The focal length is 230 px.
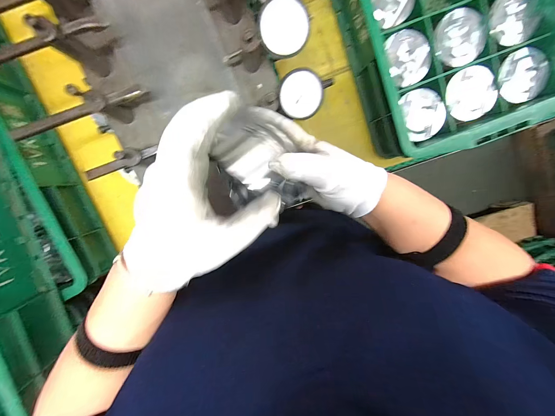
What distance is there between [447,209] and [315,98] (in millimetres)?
192

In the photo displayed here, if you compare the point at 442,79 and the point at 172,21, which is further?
the point at 442,79

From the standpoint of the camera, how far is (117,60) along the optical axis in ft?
0.933

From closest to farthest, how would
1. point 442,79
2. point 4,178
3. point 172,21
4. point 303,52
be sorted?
point 172,21
point 4,178
point 442,79
point 303,52

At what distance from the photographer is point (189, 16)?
0.923ft

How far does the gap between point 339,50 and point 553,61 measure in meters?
0.368

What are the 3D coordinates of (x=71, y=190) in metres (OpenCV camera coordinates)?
(-0.356, -0.030, 0.406)

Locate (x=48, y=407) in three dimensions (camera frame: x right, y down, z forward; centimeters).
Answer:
(-20.1, 17.5, 20.6)

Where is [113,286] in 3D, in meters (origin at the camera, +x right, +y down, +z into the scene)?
(-0.143, 0.069, 0.205)

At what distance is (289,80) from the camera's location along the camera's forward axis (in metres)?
0.269

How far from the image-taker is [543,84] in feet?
1.357

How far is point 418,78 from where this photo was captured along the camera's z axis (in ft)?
1.286

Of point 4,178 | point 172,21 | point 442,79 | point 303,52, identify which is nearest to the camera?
point 172,21

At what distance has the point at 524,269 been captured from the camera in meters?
0.236

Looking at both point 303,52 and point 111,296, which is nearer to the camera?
point 111,296

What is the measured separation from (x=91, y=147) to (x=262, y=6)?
1.339ft

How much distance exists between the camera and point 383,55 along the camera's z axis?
0.347 meters

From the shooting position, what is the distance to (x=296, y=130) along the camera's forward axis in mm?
227

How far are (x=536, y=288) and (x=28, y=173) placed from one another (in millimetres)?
620

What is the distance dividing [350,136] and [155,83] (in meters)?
0.349

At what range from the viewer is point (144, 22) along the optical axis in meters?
0.281

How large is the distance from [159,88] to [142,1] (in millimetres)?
98

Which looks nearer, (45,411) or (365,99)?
(45,411)
